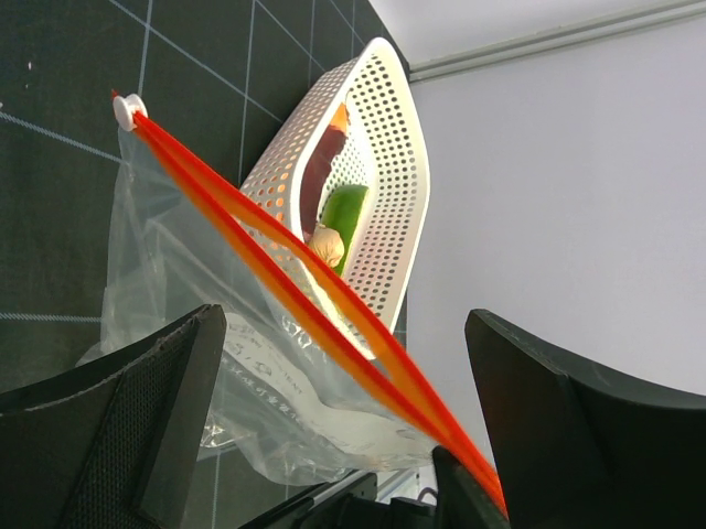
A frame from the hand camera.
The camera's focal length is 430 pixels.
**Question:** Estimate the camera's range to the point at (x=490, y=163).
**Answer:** 80.9 cm

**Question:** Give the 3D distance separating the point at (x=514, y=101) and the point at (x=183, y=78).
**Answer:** 65.6 cm

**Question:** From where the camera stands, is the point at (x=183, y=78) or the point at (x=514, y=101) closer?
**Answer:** the point at (x=183, y=78)

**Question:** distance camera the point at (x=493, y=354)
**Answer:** 12.1 cm

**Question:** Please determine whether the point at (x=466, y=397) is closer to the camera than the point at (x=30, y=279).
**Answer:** nope

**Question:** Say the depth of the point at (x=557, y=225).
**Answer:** 74.0 cm

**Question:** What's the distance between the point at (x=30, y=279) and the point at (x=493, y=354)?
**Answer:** 25.1 cm

